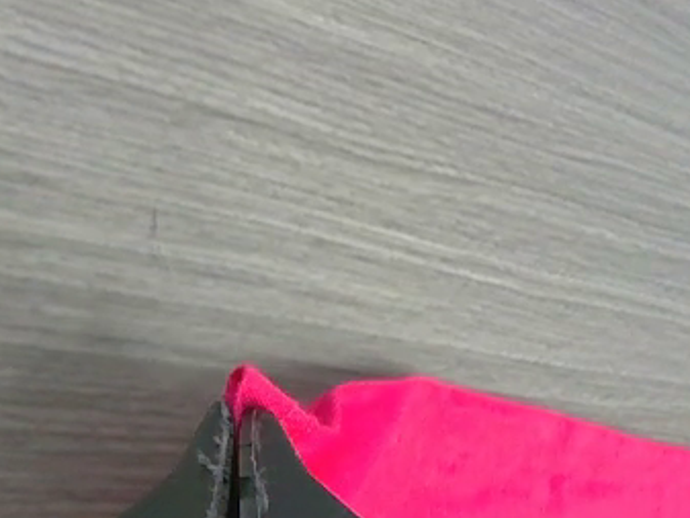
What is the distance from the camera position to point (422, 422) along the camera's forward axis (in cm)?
24.0

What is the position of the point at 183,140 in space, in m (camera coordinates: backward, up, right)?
(-0.210, 0.031, -0.042)

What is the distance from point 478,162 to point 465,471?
3.94 inches

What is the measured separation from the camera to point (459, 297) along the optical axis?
26.0cm

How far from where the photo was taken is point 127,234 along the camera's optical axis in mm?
197

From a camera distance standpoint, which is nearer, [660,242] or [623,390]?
[623,390]

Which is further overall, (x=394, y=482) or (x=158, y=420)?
(x=394, y=482)

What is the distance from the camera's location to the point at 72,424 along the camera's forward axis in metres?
0.182

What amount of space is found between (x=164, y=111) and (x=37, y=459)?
9.3cm

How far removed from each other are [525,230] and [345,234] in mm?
76

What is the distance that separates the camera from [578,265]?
29.6 cm

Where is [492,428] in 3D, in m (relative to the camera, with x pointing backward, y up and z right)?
(-0.257, -0.054, 0.046)

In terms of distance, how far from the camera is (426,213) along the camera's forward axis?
0.257m

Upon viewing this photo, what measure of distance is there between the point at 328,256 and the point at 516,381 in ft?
0.273

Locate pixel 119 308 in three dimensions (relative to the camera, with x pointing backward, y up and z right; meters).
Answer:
(-0.193, -0.012, -0.055)

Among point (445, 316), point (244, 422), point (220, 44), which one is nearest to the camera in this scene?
point (244, 422)

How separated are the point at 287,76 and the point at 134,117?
5.0 cm

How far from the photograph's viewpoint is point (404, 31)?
0.858ft

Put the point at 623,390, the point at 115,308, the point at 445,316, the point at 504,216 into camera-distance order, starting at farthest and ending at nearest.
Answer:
the point at 623,390, the point at 504,216, the point at 445,316, the point at 115,308

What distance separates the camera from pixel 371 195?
24.4 centimetres

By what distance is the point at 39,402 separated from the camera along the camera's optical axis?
0.585 feet

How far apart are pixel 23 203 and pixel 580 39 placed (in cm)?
21.7

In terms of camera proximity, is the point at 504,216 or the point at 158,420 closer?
the point at 158,420
